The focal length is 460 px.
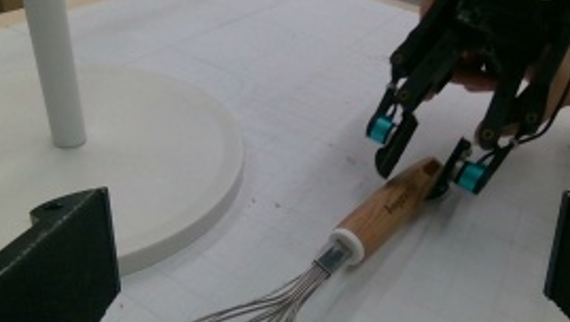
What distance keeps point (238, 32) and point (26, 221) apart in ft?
1.07

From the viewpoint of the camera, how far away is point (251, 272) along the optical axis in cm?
22.6

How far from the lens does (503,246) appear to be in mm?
268

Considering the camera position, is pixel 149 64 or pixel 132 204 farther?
pixel 149 64

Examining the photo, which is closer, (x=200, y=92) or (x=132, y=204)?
(x=132, y=204)

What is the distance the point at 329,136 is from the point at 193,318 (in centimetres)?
18.3

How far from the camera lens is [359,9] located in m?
0.62

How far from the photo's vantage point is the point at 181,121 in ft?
1.02

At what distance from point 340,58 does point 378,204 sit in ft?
0.84

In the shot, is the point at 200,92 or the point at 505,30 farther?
the point at 200,92

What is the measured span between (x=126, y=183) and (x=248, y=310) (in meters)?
0.10

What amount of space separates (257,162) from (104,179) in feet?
0.32

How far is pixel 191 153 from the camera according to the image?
0.28 metres

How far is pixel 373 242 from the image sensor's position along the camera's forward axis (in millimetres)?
235

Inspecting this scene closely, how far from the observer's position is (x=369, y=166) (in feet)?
1.05

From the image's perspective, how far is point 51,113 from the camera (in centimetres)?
25.9

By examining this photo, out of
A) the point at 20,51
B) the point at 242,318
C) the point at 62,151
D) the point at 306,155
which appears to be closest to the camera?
the point at 242,318

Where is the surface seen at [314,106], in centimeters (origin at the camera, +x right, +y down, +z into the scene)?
(2.4, -4.4, 38.0)

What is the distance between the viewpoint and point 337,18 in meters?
0.58

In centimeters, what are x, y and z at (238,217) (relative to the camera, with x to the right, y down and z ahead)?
(-2.6, 3.2, 25.8)

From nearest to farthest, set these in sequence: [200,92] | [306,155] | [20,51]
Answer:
[306,155] < [200,92] < [20,51]

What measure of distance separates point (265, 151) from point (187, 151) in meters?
0.06

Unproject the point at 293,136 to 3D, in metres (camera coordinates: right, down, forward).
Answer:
(0.006, -0.017, 0.336)
